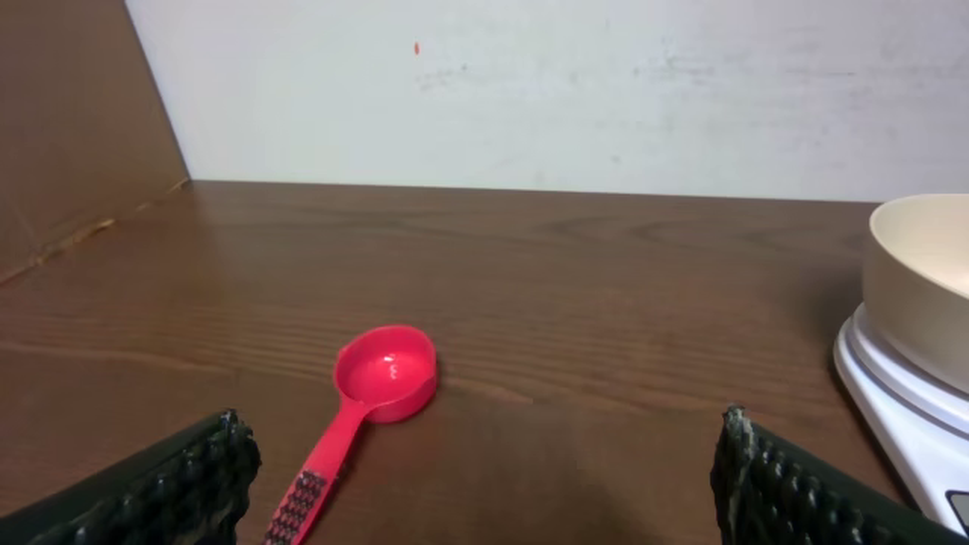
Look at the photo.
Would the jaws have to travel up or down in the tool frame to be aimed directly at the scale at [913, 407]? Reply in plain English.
In the tool frame, the vertical direction toward the scale at [913, 407] is down.
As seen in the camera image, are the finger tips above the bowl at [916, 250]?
No.
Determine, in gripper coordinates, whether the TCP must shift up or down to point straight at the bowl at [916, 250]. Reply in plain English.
For pointing at the bowl at [916, 250], the required vertical shift in the end effector's frame is down.
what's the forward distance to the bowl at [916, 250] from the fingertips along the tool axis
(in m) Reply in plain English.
Depth-wise, along the approach, the bowl lies in front of the fingers by 0.236 meters.
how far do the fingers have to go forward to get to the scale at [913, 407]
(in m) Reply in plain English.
The gripper's remaining advance to be level with the scale is 0.140 meters.
